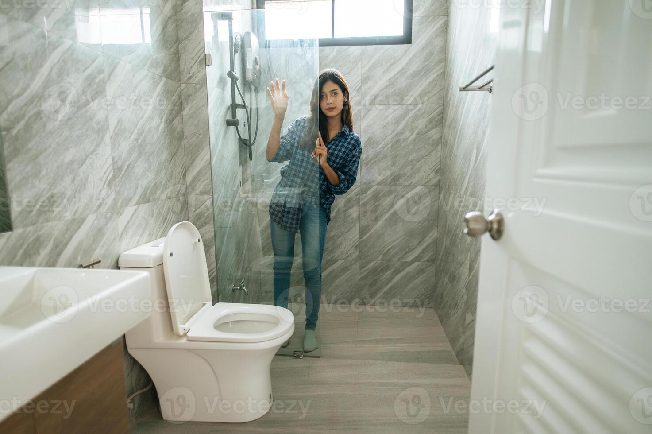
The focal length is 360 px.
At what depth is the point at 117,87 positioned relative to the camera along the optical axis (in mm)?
1516

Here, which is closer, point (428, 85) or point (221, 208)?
point (221, 208)

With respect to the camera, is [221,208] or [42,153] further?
[221,208]

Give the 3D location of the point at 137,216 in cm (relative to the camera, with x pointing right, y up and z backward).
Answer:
(-86, 0, -165)

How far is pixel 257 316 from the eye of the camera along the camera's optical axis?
1.84m

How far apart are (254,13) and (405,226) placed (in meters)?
1.73

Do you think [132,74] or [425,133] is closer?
[132,74]

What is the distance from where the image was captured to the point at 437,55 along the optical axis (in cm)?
254

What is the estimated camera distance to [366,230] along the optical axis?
277 centimetres

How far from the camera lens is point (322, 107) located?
2.11 metres

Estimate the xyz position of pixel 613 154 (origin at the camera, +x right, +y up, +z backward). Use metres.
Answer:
(0.36, 0.08, -0.46)

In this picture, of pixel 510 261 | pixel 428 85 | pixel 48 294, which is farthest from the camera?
pixel 428 85

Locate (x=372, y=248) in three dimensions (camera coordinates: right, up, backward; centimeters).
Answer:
(36, -25, -279)

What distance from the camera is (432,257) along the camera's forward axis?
2748 mm

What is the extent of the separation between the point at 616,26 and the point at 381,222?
91.0 inches

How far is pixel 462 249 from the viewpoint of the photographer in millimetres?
2049

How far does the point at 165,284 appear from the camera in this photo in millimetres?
1576

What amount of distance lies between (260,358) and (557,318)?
1274mm

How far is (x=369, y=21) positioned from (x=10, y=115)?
231 centimetres

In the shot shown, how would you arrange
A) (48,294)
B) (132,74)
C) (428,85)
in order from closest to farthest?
1. (48,294)
2. (132,74)
3. (428,85)

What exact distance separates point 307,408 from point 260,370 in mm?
309

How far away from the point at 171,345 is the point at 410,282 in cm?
183

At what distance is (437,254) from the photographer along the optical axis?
272 cm
